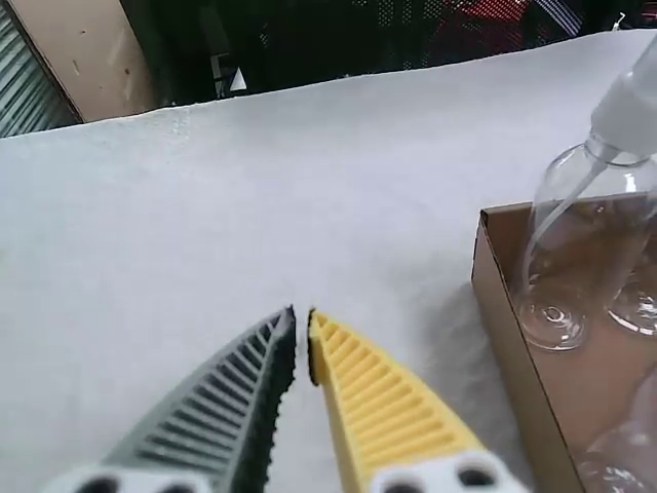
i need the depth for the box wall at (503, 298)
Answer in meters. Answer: 0.189 m
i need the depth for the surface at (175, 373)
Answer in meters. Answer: 0.236 m
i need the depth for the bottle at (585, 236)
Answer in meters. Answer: 0.180 m
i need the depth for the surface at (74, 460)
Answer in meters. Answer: 0.208 m
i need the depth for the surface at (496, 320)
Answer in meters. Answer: 0.207 m
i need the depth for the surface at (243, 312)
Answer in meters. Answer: 0.259 m
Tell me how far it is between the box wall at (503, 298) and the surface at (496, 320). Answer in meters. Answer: 0.022 m
